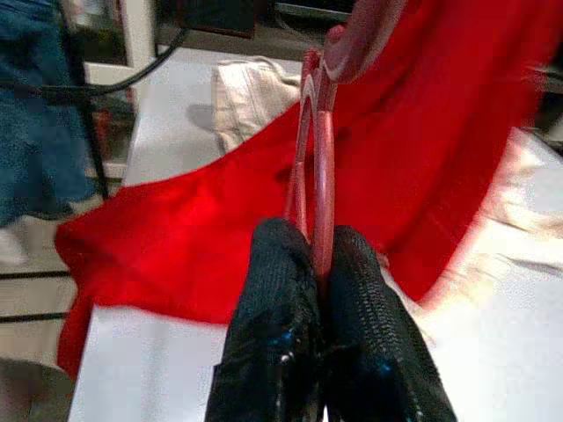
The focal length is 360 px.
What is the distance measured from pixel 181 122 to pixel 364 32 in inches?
16.88

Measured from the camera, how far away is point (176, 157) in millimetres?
406

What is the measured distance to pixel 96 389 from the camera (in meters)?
0.22

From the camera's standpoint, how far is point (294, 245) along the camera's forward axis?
74mm

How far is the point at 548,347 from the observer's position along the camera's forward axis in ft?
1.01

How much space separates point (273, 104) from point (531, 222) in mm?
325

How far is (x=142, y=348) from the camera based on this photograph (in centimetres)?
24.4

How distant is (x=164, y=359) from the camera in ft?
0.79

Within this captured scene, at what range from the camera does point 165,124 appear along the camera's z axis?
45.6 centimetres

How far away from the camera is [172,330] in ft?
0.84

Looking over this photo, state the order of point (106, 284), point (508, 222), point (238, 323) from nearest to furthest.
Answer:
point (238, 323) < point (106, 284) < point (508, 222)

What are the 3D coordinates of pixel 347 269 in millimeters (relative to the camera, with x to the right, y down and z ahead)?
(13, 12, 70)

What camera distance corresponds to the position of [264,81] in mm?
437

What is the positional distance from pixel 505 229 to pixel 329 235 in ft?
1.23

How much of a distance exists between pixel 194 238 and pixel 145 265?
48mm

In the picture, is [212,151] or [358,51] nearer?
[358,51]

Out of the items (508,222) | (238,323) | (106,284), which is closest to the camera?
(238,323)

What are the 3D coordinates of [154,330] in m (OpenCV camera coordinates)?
(-0.091, 0.088, 0.255)

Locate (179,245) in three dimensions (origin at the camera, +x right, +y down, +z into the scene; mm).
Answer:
(-89, 33, 308)

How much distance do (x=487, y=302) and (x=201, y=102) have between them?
0.42 metres

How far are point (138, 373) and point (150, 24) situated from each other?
1.00m

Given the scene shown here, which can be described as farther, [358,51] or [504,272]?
[504,272]

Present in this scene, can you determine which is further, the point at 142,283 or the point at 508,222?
the point at 508,222
